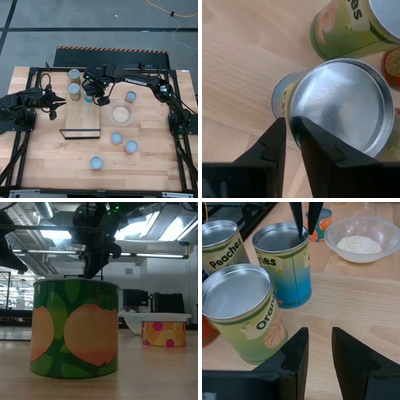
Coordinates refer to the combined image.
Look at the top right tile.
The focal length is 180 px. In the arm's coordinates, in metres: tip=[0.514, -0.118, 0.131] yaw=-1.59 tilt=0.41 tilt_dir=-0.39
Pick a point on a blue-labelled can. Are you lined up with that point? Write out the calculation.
Blue-labelled can: pixel (337, 104)
Where the gripper would land: (294, 128)
Error right in the image ≈ 0.028 m
Error up in the image ≈ 0.015 m
Image right, in the arm's axes = (cos(yaw), sin(yaw)) = (cos(-1.59), sin(-1.59)) = (-0.019, -1.000)
Image up, in the arm's axes = (-sin(yaw), cos(yaw)) = (1.000, -0.019)
Move = error right × image right + error up × image up = 0.028 × (-0.019, -1.000) + 0.015 × (1.000, -0.019) = (0.014, -0.028) m
Target = tip + move = (0.514, -0.118) + (0.014, -0.028) = (0.528, -0.146) m
Length of the move = √(0.014² + (-0.028)²) = 0.031 m
Lined up (within 0.02 m)? 0.031 ≥ 0.02, so no
